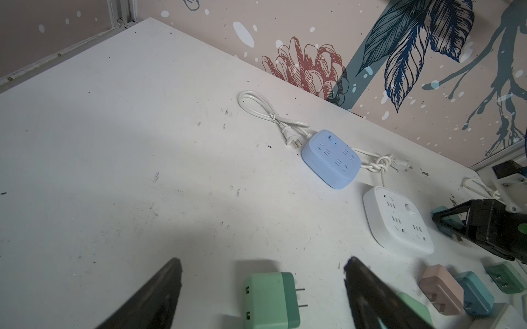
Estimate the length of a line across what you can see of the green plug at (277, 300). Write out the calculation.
True span ~ 4.9 cm
Edges: (244, 300), (297, 300)
Span in pixels = 297 - 244 = 53 px
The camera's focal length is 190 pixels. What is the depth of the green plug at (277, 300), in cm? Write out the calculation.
Depth = focal length * true span / span in pixels = 190 * 4.9 / 53 = 17.6 cm
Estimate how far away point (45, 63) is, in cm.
30.8
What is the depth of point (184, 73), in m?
0.35
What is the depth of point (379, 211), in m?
0.29
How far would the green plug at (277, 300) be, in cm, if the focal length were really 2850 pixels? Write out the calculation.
Depth = focal length * true span / span in pixels = 2850 * 4.9 / 53 = 263.5 cm
